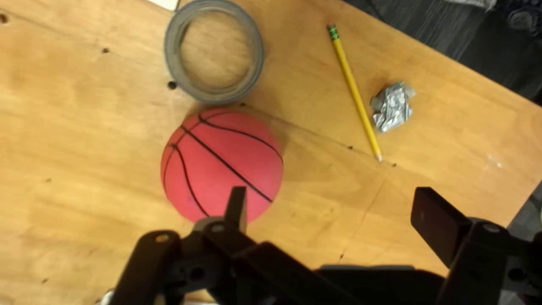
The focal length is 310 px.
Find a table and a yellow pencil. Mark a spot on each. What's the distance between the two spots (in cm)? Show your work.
Table: at (98, 169), depth ≈ 35.4 cm
Yellow pencil: at (355, 91), depth ≈ 35.8 cm
Difference across the image ≈ 30.8 cm
Depth difference = 35.8 - 35.4 = 0.4 cm
Straight-line distance = √(difference across the image² + depth difference²) = √(30.8² + 0.4²) = 30.8 cm
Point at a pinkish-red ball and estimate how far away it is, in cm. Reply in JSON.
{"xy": [224, 165], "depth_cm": 28.0}
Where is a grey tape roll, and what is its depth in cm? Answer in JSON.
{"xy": [172, 55], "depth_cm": 28.0}
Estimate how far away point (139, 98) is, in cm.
33.3
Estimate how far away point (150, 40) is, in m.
0.314
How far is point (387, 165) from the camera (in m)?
0.407
